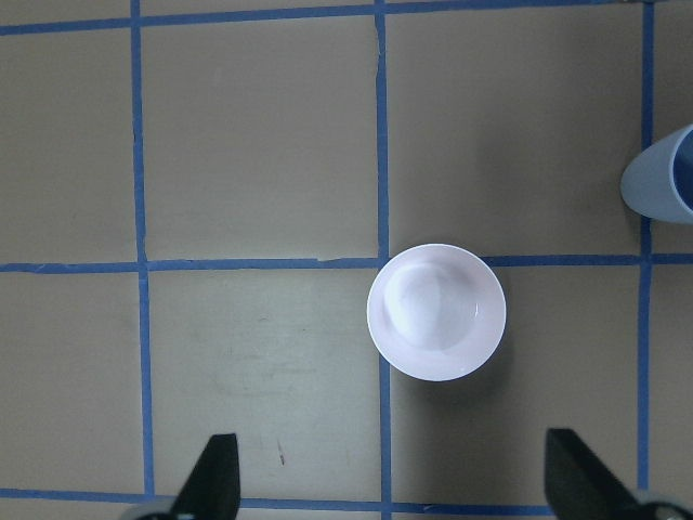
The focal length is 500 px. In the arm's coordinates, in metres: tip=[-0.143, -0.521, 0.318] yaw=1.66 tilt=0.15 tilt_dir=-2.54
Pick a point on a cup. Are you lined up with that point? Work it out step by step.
Cup: pixel (657, 179)
Where the gripper would land: (390, 326)
Gap right in the picture ≈ 0.205 m
Gap up in the picture ≈ 0.118 m
Picture right, in the arm's axes = (cos(yaw), sin(yaw)) = (cos(1.66), sin(1.66)) = (-0.089, 0.996)
Picture up, in the arm's axes = (-sin(yaw), cos(yaw)) = (-0.996, -0.089)
Move = gap right × picture right + gap up × picture up = 0.205 × (-0.089, 0.996) + 0.118 × (-0.996, -0.089) = (-0.136, 0.194) m
New position = tip + move = (-0.143, -0.521) + (-0.136, 0.194) = (-0.279, -0.327) m
Distance to move = √((-0.136)² + 0.194²) = 0.237 m
Lined up (within 0.02 m)? 0.237 ≥ 0.02, so no
